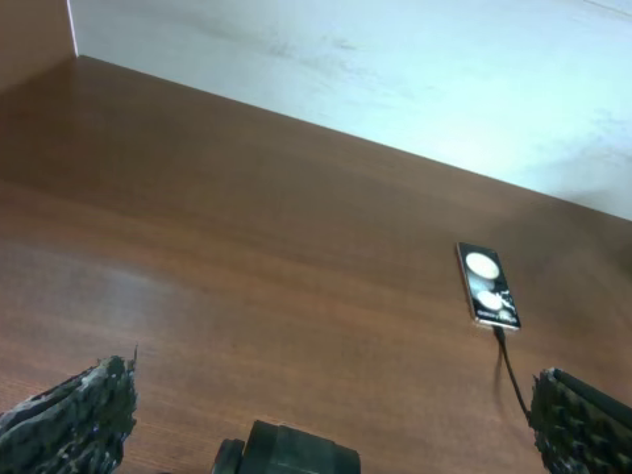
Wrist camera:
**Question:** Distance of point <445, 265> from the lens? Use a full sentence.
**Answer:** The camera depth at point <445, 265> is 65.6 cm.

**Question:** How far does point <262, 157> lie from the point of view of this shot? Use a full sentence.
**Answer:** The depth of point <262, 157> is 76.2 cm.

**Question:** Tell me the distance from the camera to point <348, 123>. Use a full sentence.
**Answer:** From the lens, point <348, 123> is about 89.4 cm away.

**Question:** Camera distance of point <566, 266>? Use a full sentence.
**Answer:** The depth of point <566, 266> is 73.4 cm.

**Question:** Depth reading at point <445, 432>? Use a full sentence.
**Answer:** In camera coordinates, point <445, 432> has a depth of 44.3 cm.

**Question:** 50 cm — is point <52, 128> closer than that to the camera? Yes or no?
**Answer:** No

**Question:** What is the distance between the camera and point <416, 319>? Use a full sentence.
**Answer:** Seen from the camera, point <416, 319> lies at a depth of 55.5 cm.

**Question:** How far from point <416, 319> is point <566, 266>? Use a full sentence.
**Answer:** The 3D distance between point <566, 266> and point <416, 319> comes to 36.6 cm.

